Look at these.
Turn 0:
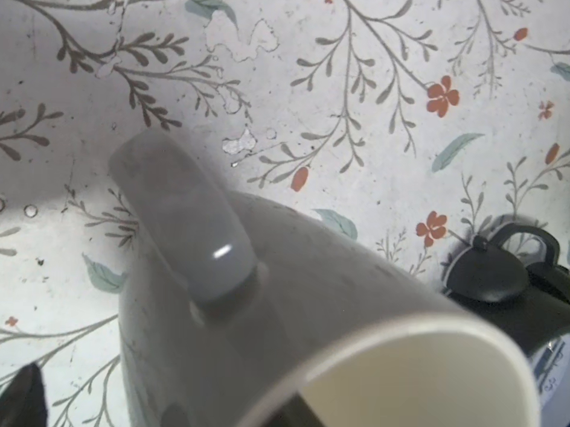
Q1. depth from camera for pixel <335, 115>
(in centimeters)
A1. 18.2

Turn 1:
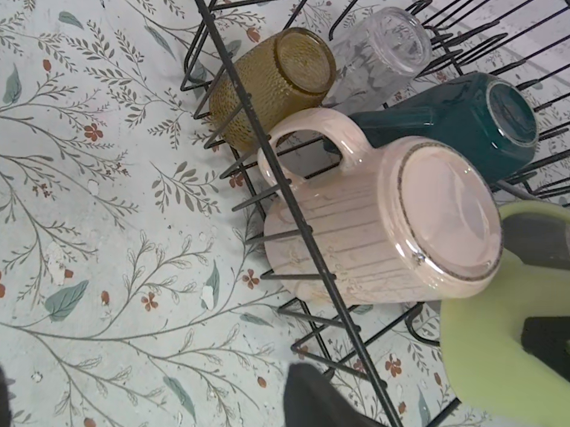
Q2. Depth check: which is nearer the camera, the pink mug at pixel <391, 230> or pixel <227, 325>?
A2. pink mug at pixel <391, 230>

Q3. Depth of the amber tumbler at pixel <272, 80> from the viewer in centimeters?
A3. 26.5

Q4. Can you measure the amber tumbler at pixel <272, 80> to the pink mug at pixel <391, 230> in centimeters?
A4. 10.9

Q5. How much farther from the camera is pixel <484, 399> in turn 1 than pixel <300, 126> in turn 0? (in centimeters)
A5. 9.5

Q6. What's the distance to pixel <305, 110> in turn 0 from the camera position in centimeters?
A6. 17.4

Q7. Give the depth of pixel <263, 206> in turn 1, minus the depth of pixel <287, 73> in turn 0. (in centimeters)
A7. 19.0

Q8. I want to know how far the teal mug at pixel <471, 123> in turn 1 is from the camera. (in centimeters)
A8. 30.6

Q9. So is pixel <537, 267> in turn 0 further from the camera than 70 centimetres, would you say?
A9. No

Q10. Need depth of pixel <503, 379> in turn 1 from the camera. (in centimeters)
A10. 25.8

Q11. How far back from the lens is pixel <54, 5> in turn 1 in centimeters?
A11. 28.0

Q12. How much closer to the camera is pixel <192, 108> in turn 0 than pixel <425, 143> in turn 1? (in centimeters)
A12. 10.5

